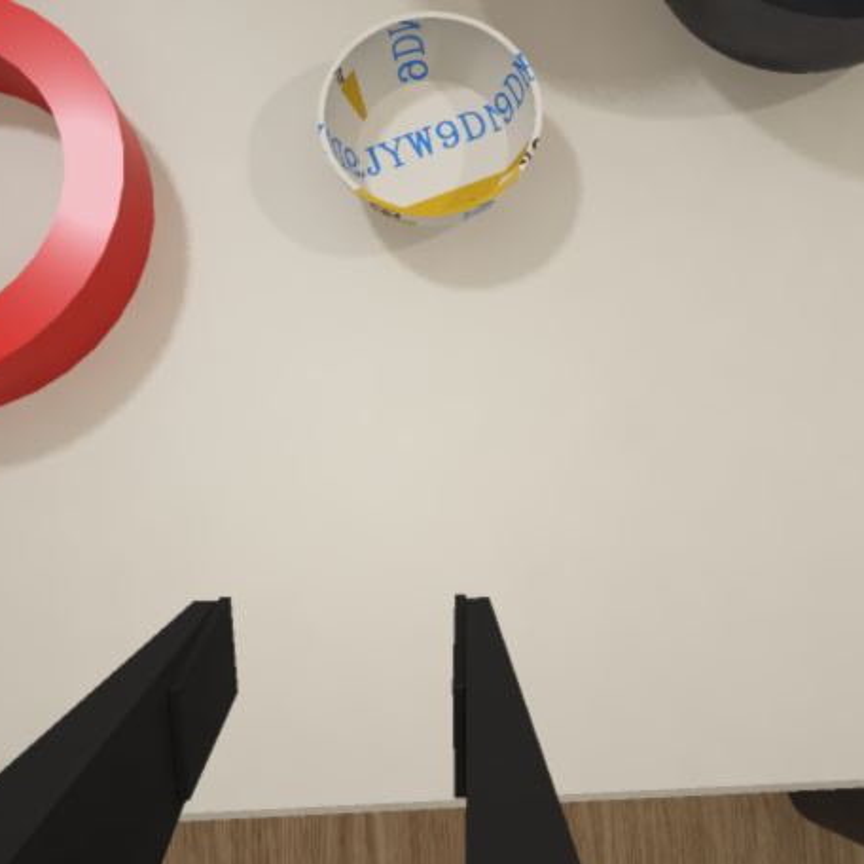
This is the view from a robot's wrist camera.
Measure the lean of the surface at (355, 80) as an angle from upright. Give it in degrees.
18
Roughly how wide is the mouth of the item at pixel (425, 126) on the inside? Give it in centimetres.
5.1
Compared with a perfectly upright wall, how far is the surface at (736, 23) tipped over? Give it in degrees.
5
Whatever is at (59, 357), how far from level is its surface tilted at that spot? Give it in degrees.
90
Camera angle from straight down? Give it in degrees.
13
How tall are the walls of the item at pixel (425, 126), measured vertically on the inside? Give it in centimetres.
1.8
